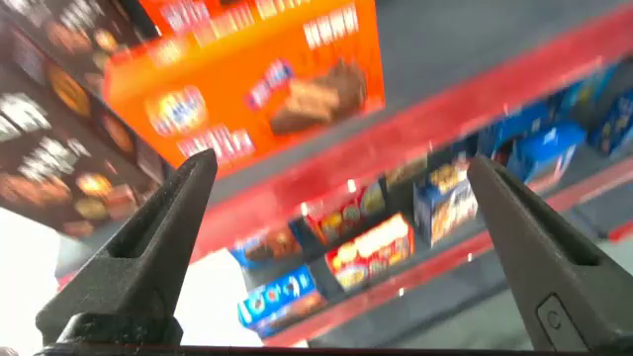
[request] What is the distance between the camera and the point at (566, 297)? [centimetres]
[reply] That's 7.5cm.
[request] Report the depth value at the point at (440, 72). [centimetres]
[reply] Looks like 25.1cm.
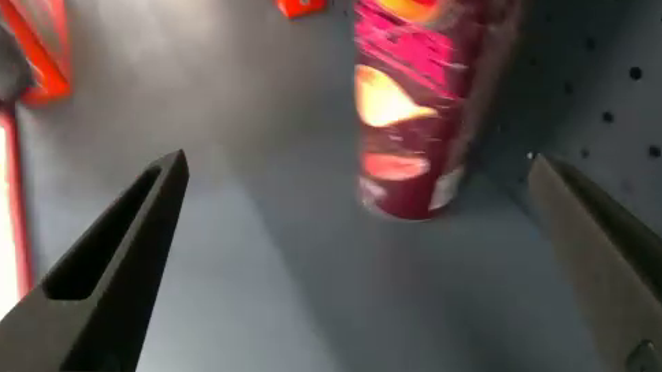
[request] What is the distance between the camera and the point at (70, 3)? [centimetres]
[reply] That's 46.5cm.
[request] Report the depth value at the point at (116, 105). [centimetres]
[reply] Looks like 36.7cm.
